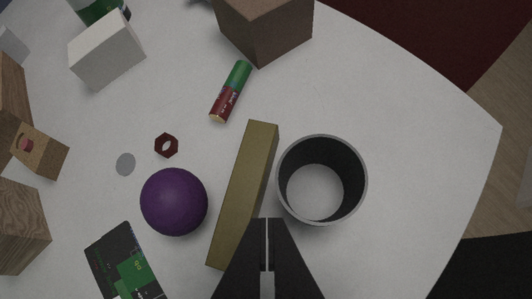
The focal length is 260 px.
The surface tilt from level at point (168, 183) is 24°.
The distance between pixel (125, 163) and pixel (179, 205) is 8 cm.
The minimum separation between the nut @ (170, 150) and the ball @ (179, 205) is 2 cm.
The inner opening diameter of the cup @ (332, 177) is 4 cm.
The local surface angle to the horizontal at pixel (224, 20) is 90°.
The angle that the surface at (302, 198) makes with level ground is 0°.
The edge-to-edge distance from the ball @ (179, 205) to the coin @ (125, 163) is 4 cm.
